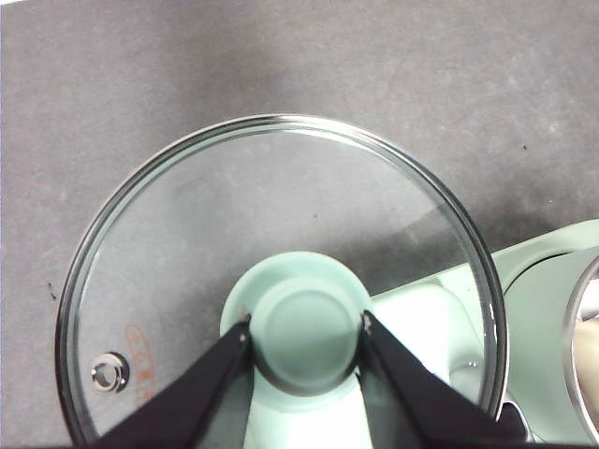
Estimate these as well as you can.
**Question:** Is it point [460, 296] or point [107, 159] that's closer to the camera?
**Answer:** Point [460, 296] is in front.

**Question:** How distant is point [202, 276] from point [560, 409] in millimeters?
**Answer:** That's roughly 276 millimeters.

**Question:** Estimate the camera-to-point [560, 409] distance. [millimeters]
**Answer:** Somewhere near 253 millimeters.

